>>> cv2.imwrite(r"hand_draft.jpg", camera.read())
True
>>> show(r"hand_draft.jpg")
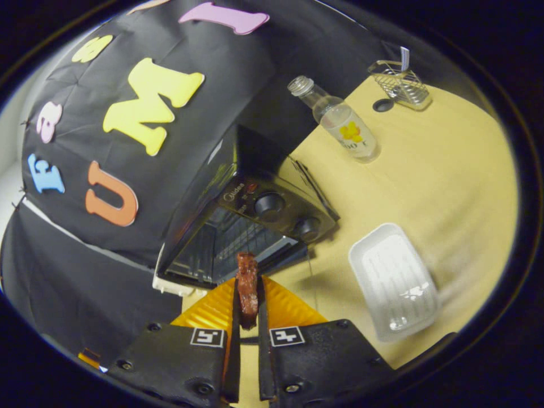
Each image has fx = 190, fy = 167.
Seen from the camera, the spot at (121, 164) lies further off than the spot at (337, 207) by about 16.5 centimeters.
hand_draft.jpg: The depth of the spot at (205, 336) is 5.3 centimeters.
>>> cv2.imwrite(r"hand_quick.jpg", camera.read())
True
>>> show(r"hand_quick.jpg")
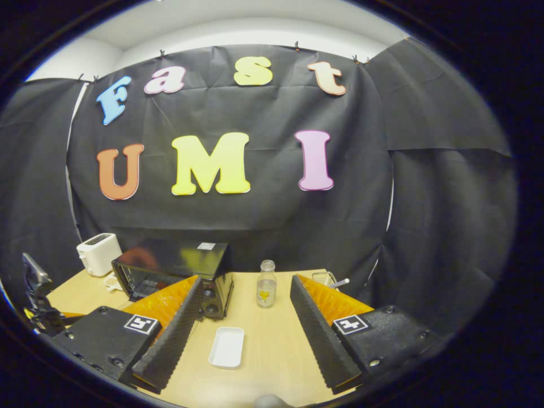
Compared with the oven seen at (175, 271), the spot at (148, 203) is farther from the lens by 32.7 centimeters.
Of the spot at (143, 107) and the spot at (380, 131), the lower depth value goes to the spot at (143, 107).
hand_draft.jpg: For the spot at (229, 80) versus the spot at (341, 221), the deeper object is the spot at (229, 80).
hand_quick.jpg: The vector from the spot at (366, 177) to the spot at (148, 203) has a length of 102.9 centimeters.
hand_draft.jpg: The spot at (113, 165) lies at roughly 46.7 centimeters from the camera.
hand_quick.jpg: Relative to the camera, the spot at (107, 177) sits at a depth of 63.2 centimeters.
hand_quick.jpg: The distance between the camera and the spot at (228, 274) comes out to 51.0 centimeters.
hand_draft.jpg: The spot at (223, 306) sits 8.5 centimeters from the camera.
